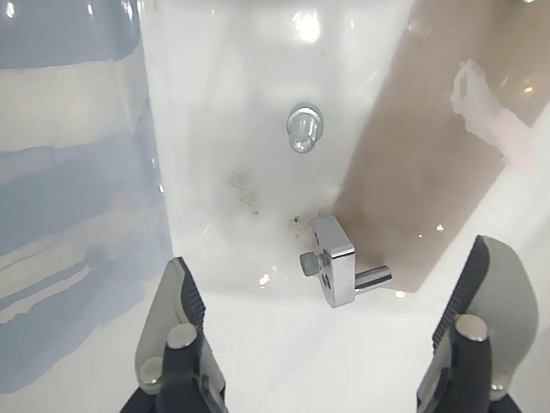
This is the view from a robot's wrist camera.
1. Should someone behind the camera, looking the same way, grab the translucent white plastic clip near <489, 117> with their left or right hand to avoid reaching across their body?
right
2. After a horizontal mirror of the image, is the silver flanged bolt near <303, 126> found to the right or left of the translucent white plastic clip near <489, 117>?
right
